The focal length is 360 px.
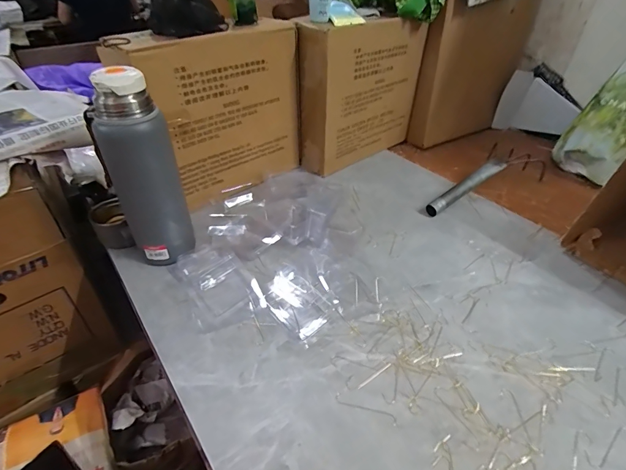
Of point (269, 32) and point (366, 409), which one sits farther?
point (269, 32)

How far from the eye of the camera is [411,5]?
642 mm

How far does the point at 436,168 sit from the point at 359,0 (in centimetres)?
38.2

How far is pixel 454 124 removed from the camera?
0.84m

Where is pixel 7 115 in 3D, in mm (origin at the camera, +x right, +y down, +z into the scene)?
(-458, -180, 529)

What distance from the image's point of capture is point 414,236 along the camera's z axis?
586mm

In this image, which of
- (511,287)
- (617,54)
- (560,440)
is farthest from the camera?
(617,54)

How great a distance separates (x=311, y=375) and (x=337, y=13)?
1.985 feet

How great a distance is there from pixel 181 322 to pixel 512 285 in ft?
1.49

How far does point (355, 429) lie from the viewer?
0.36 meters

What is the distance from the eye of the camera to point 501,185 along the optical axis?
0.74m

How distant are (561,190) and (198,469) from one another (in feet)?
2.93

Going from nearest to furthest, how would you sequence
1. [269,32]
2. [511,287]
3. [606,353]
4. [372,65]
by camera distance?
[606,353] → [511,287] → [269,32] → [372,65]

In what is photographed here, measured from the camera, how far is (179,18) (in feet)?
1.64

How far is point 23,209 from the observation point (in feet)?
1.74

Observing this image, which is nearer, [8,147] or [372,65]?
[8,147]

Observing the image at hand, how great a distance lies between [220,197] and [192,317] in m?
0.27

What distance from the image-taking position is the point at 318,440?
13.77 inches

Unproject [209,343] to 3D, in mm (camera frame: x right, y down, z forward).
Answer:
(-124, 130, 435)

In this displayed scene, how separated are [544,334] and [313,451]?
31.6 centimetres

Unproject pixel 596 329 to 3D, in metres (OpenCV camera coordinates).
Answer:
(0.357, 0.119, 0.453)

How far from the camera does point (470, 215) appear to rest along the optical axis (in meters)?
0.64

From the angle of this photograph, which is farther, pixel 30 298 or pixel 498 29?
pixel 498 29
